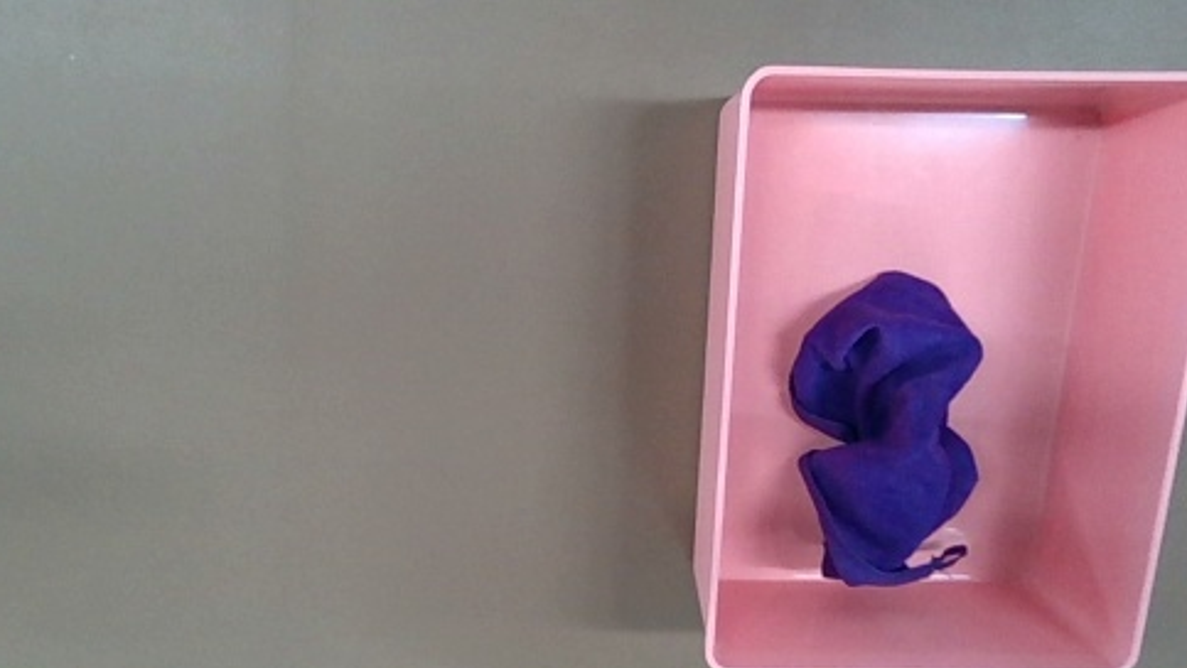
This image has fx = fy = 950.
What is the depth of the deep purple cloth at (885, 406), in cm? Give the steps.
Actual size ≈ 18.0 cm
Endpoints: (885, 273), (885, 583)
Size in the image = 583 − 273 = 310 px
Distance from the camera = focal length × actual size ÷ size in the image = 950 × 18.0 ÷ 310 = 55.2 cm
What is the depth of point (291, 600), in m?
0.625
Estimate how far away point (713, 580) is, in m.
0.513
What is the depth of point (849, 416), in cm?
56.6
